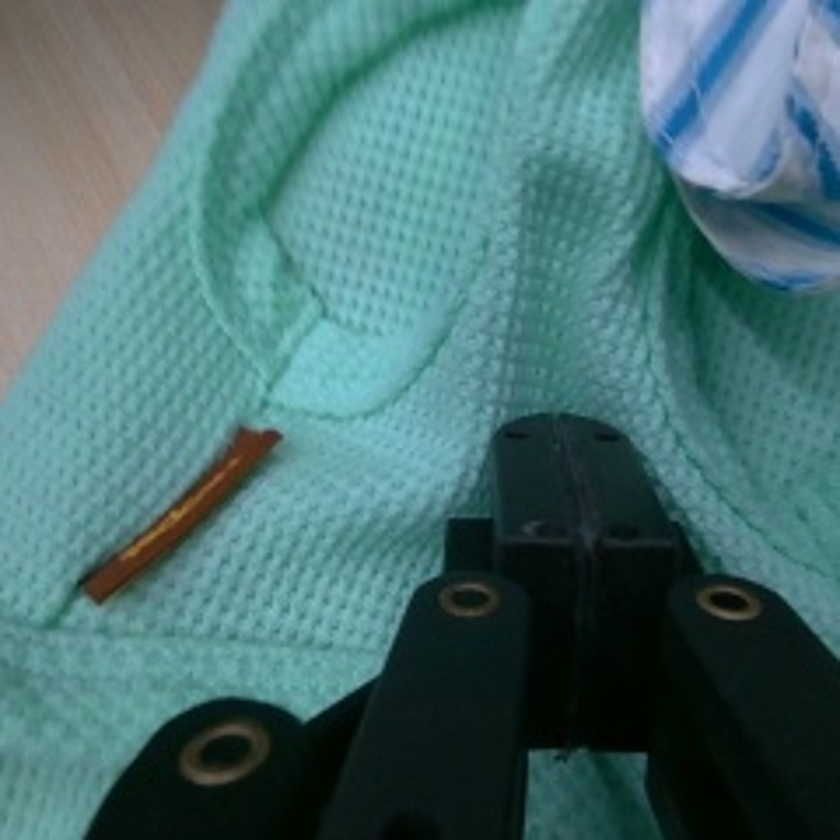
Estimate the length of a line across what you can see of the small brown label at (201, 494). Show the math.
Actual span ≈ 3.0 cm
Opposite edges: (95, 598), (266, 432)
Apparent span = √((266 - 95)² + (598 - 432)²) = 238 px
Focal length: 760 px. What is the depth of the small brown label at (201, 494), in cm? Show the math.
Distance from the camera = focal length × actual span / apparent span = 760 × 3.0 / 238 = 9.6 cm
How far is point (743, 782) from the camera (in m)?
0.054
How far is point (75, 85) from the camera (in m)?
0.157
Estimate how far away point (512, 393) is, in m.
0.100
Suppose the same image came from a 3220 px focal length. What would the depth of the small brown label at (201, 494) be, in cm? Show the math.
Distance from the camera = focal length × actual span / apparent span = 3220 × 3.0 / 238 = 40.6 cm
